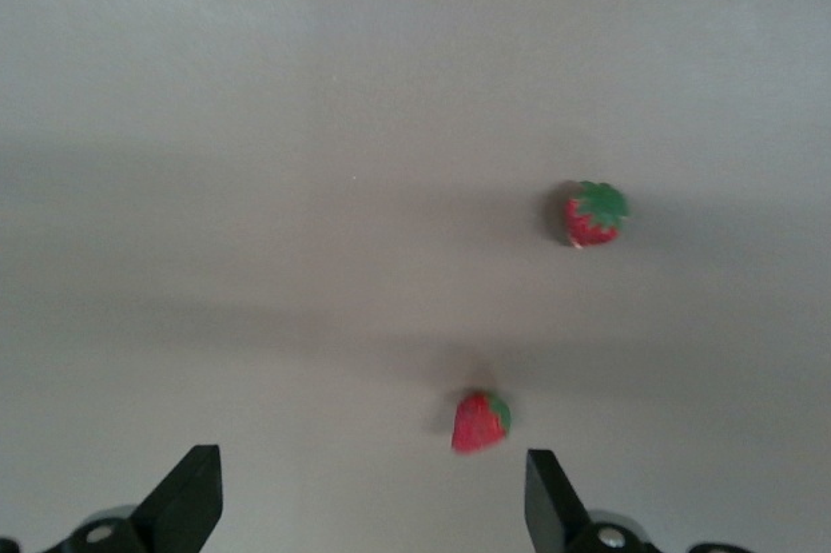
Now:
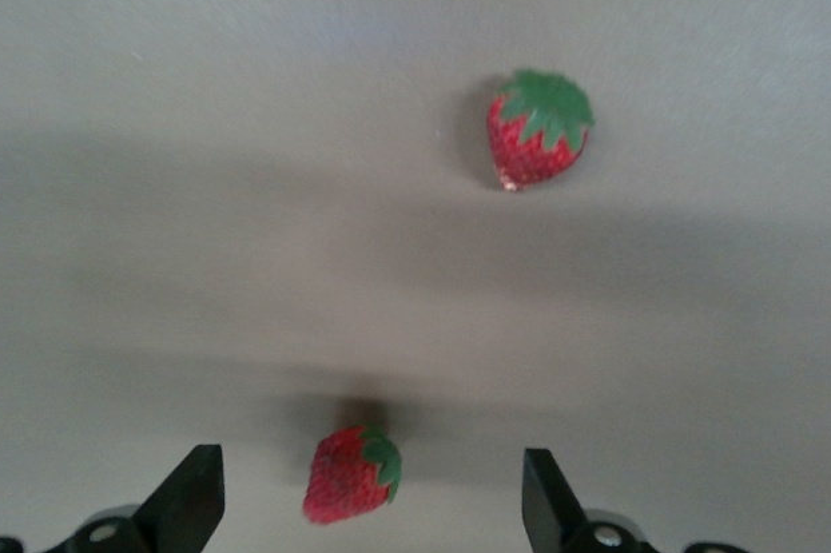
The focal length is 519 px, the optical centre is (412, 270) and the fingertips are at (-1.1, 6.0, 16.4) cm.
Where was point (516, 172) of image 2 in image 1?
[583, 241]
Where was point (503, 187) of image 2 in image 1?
[573, 246]
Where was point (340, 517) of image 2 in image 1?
[475, 449]
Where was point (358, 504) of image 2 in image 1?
[487, 440]
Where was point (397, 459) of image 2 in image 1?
[508, 412]
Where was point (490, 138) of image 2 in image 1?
[568, 220]
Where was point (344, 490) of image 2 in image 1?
[478, 432]
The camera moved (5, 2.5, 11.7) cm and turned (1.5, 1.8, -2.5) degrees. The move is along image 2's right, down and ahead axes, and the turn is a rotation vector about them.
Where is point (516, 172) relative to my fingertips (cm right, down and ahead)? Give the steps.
In image 1: (583, 241)
Lens distortion: small
With the camera's turn undone = (583, 241) rotated by (-1.5, -1.8, 2.5) degrees = (566, 262)
Shift in y = 262 - 172 = 90 px
Pixels from centre = 262 - 270 = -8 px
Depth = (focal length * move down - pixels from centre * move ahead) / shift = (519 * 2.5 - (-8) * 11.7) / 90 = (1297.5 - (-93.6)) / 90 = 1391.1 / 90 = 15.5 cm
Right of the camera = (x - centre x) * depth / focal length = (516 - 412) * 15.5 / 519 = 3.1 cm
Down from the camera = (y - centre y) * depth / focal length = (172 - 270) * 15.5 / 519 = -2.9 cm
From the fingertips = (right, down, depth) - fingertips = (3.1, -2.9, 15.5) - (-1.1, 6.0, 16.4) = (4.2, -8.9, -0.9) cm
Is that point where the fingertips would close? no
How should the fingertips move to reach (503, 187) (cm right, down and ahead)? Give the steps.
In image 1: (573, 246)
Lens distortion: small
With the camera's turn undone = (573, 246) rotated by (-1.5, -1.8, 2.5) degrees = (556, 266)
Shift in y = 266 - 187 = 79 px
Pixels from centre = 266 - 270 = -4 px
Depth = (focal length * move down - pixels from centre * move ahead) / shift = (519 * 2.5 - (-4) * 11.7) / 79 = (1297.5 - (-46.8)) / 79 = 1344.3 / 79 = 17.0 cm
Right of the camera = (x - centre x) * depth / focal length = (503 - 412) * 17.0 / 519 = 3.0 cm
Down from the camera = (y - centre y) * depth / focal length = (187 - 270) * 17.0 / 519 = -2.7 cm
From the fingertips = (right, down, depth) - fingertips = (3.0, -2.7, 17.0) - (-1.1, 6.0, 16.4) = (4.1, -8.7, 0.6) cm
Is that point where the fingertips would close? no
